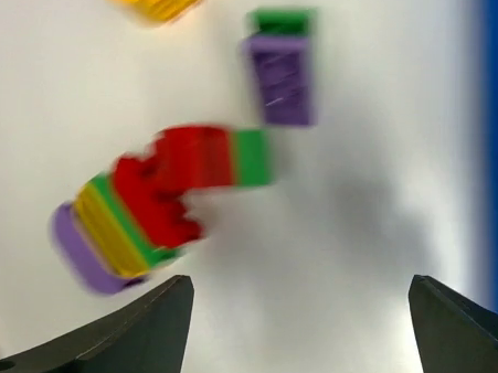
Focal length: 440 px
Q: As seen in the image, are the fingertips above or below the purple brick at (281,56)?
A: Below
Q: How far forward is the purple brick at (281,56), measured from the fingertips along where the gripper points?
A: Around 0.123 m
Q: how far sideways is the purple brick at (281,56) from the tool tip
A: Left: 0.009 m
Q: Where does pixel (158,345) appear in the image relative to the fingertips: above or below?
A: Below
